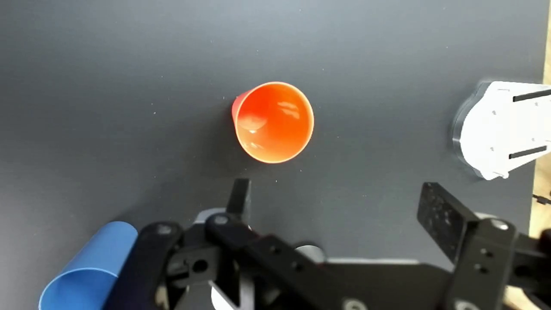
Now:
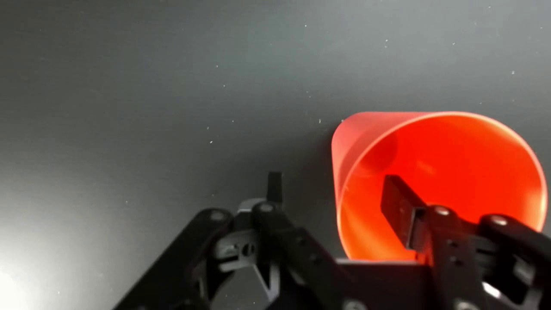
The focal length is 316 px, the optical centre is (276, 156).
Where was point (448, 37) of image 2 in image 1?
[290, 50]
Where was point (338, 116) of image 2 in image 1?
[232, 92]
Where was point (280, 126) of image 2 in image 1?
[199, 101]
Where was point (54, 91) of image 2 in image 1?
[33, 80]
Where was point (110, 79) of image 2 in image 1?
[79, 71]
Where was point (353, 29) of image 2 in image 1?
[238, 43]
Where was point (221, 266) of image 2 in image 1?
on the gripper
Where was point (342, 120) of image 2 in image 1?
[237, 97]
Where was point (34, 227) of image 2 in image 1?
[12, 185]
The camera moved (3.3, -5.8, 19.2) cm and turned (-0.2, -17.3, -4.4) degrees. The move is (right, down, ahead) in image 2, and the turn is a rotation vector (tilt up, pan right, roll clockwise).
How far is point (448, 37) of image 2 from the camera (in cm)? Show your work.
In image 1: (290, 50)
Lens distortion: small
Without the rotation = (290, 50) rotated by (0.2, 17.3, 4.4) degrees = (399, 47)
Shift in x = 399 − 448 = -49 px
Pixels from centre = 399 − 276 = 123 px
Depth = (focal length × move right − pixels from centre × move ahead) ÷ shift = (316 × 3.3 − 123 × 19.2) ÷ (-49) = (1042.8 − 2361.6) ÷ (-49) = -1318.8 ÷ (-49) = 26.9 cm
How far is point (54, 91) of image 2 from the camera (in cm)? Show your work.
In image 1: (33, 80)
Lens distortion: small
Without the rotation = (33, 80) rotated by (0.2, 17.3, 4.4) degrees = (164, 78)
Shift in x = 164 − 54 = 110 px
Pixels from centre = 164 − 276 = -112 px
Depth = (focal length × move right − pixels from centre × move ahead) ÷ shift = (316 × 3.3 − (-112) × 19.2) ÷ 110 = (1042.8 − (-2150.4)) ÷ 110 = 3193.2 ÷ 110 = 29.0 cm
